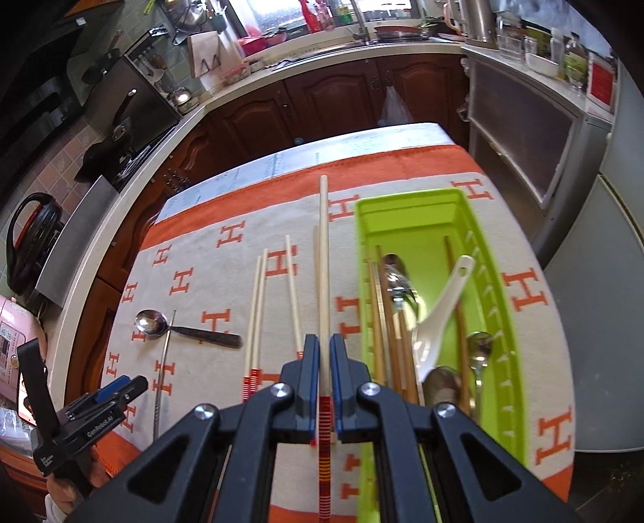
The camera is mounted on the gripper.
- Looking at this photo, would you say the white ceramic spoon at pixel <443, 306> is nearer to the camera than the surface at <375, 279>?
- yes
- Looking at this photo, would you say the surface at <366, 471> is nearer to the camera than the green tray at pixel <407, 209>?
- yes
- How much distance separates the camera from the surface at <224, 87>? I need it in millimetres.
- about 898 millimetres
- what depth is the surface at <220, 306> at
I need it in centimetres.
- about 28.5 centimetres
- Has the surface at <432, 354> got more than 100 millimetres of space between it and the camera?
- yes
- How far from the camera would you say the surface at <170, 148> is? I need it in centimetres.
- about 60.1 centimetres
